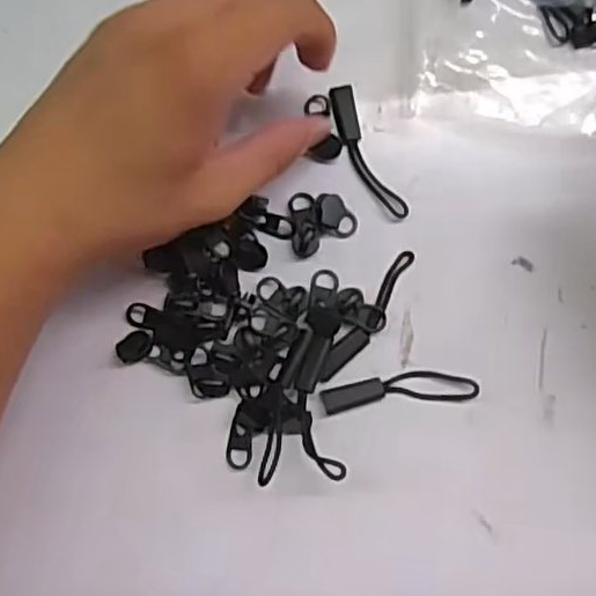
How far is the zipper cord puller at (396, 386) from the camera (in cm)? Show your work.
Edges: (319, 398), (477, 382)
True span ≈ 6.1 cm
Apparent span = √((477 - 319)² + (398 - 382)²) = 159 px
Focal length ≈ 700 px
Distance from the camera = focal length × true span / apparent span = 700 × 6.1 / 159 = 26.9 cm
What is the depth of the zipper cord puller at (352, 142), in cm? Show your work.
Edges: (334, 87), (397, 219)
True span ≈ 6.0 cm
Apparent span = √((397 - 334)² + (219 - 87)²) = 146 px
Distance from the camera = focal length × true span / apparent span = 700 × 6.0 / 146 = 28.8 cm
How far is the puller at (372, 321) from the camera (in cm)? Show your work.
Edges: (414, 255), (320, 382)
True span ≈ 6.2 cm
Apparent span = √((414 - 320)² + (382 - 255)²) = 158 px
Distance from the camera = focal length × true span / apparent span = 700 × 6.2 / 158 = 27.5 cm
